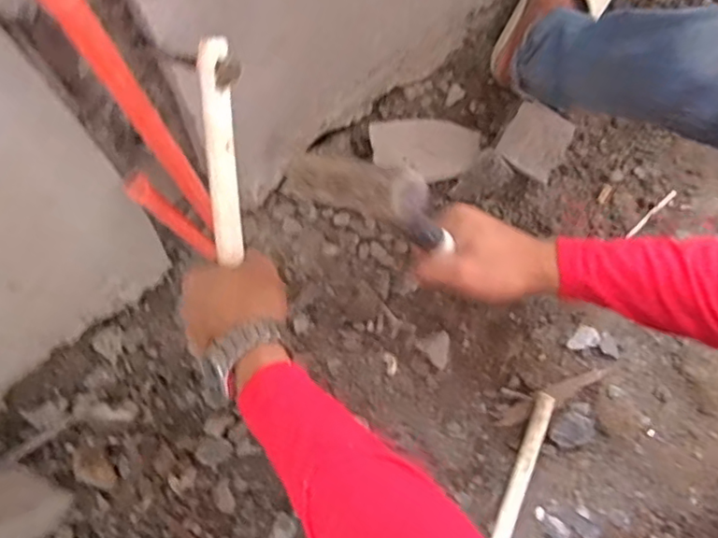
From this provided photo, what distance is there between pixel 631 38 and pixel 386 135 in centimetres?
31.1

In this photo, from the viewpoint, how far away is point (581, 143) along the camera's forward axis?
0.858 m

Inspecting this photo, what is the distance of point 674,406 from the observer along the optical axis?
738 millimetres

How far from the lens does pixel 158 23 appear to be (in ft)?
1.450

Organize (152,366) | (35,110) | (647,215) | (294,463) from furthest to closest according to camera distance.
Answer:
(647,215)
(152,366)
(35,110)
(294,463)

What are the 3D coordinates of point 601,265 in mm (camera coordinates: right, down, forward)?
(174, -2, 426)

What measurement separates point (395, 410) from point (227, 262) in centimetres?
37.8

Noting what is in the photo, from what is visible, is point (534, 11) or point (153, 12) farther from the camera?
point (534, 11)

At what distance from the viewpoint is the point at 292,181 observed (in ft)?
2.657

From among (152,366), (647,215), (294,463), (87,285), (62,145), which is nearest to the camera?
(294,463)

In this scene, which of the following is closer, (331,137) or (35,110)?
(35,110)

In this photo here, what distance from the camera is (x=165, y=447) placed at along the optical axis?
0.723m

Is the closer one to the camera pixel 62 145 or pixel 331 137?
pixel 62 145

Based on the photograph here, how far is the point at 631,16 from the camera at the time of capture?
0.636 meters

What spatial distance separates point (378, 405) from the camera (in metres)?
0.741

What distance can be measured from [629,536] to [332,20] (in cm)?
68.1

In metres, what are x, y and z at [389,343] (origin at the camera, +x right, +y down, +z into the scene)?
(0.040, 0.097, 0.778)

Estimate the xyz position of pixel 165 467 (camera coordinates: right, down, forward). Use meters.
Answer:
(-0.232, 0.239, 0.715)

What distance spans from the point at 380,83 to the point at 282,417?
21.83 inches

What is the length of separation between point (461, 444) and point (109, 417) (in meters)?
0.421

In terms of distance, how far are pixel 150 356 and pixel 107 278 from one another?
124 mm

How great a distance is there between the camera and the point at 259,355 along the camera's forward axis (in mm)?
389

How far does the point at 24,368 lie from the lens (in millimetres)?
669
